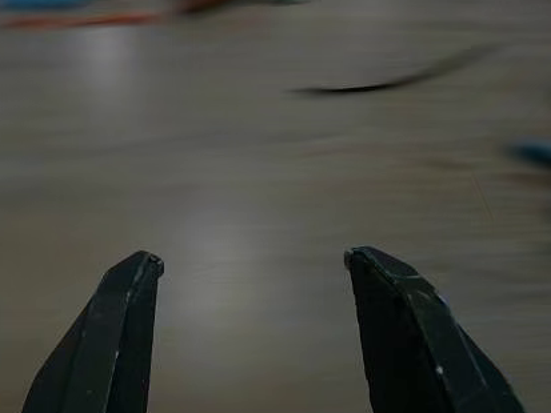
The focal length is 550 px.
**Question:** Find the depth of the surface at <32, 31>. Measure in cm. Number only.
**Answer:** 43.4

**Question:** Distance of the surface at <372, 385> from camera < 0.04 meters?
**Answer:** no

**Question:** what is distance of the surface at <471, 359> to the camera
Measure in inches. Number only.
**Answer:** 3.1

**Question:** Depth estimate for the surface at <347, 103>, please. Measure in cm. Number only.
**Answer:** 36.6

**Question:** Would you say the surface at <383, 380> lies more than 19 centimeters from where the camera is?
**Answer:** no

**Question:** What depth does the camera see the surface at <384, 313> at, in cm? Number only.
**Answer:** 9.4

